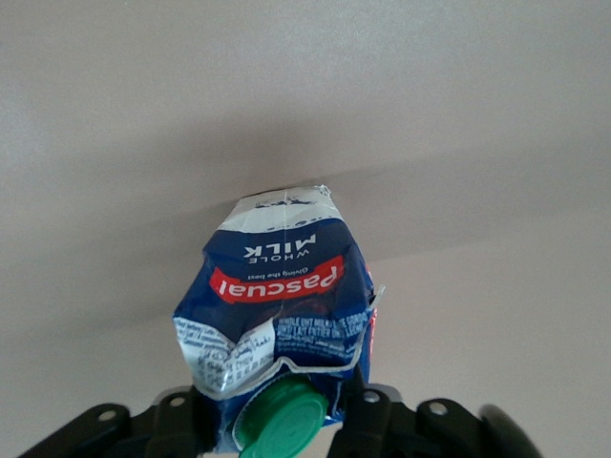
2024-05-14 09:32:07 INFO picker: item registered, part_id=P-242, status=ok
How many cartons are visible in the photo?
Just one.
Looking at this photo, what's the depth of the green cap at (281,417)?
Along the camera's viewing axis, the green cap at (281,417) is 11.8 centimetres out.
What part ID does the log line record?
The log line records part ID P-242.
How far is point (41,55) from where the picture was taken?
Along the camera's viewing axis, point (41,55) is 25.3 centimetres out.
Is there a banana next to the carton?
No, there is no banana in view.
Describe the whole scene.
A black gripper reaches in from the bottom edge around a crumpled blue and white Pascual whole milk carton with a green cap. The carton appears upside down in the view, against a plain pale grey surface with soft shadows.
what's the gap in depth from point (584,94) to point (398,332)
Depth-wise, point (398,332) exceeds point (584,94) by 7.1 centimetres.
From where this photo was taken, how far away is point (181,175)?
From the lens, point (181,175) is about 28.6 centimetres away.
